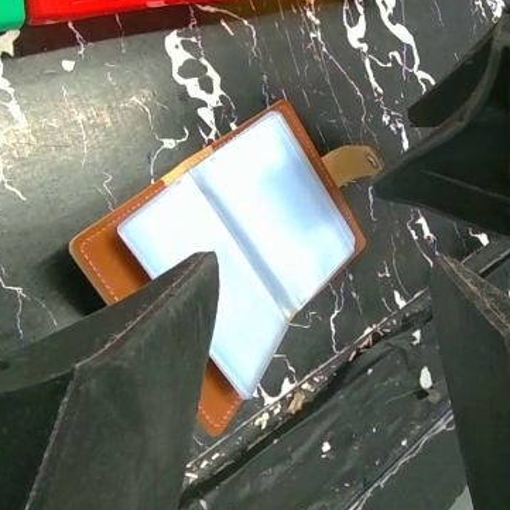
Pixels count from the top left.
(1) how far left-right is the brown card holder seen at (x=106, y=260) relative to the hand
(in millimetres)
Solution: left 91 millimeters
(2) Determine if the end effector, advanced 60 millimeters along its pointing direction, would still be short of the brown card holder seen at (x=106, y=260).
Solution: no
